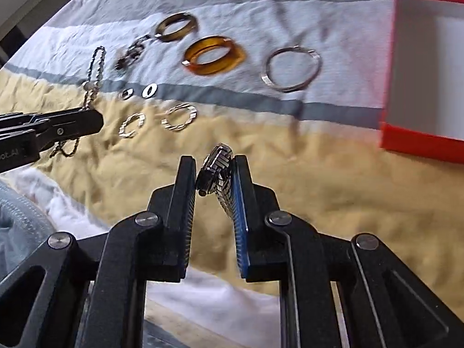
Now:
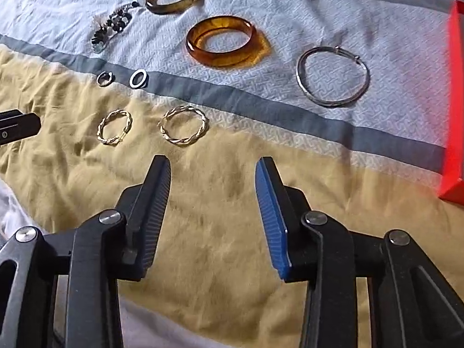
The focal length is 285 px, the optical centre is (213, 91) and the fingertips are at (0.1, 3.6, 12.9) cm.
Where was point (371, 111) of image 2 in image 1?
[320, 90]
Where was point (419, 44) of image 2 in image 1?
[369, 31]
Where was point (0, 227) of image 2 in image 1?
[45, 211]
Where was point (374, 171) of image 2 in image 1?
[319, 133]
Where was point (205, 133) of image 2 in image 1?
[194, 121]
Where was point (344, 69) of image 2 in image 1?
[301, 62]
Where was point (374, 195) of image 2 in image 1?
[317, 151]
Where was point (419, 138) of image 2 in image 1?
[361, 104]
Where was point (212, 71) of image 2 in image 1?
[201, 78]
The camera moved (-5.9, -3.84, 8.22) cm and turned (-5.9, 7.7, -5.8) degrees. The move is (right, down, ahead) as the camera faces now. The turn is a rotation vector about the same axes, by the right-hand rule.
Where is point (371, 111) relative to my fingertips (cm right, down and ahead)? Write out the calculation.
In image 1: (320, 90)
Lens distortion: too large to triangulate
Estimated depth: about 21.2 cm
Right of the camera: about 13.3 cm
Down from the camera: about 1.7 cm
From the fingertips = (right, down, depth) - fingertips = (13.3, 1.7, 21.2) - (0.1, 3.6, 12.9) = (13.2, -1.9, 8.3) cm
Would closing now pinch that exact spot? no
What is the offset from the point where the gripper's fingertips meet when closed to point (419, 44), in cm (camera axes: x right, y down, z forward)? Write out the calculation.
In image 1: (369, 31)
Lens distortion: too large to triangulate
Estimated depth: about 23.7 cm
Right of the camera: about 21.6 cm
Down from the camera: about -4.9 cm
From the fingertips = (right, down, depth) - fingertips = (21.6, -4.9, 23.7) - (0.1, 3.6, 12.9) = (21.5, -8.5, 10.8) cm
Would closing now pinch that exact spot? no
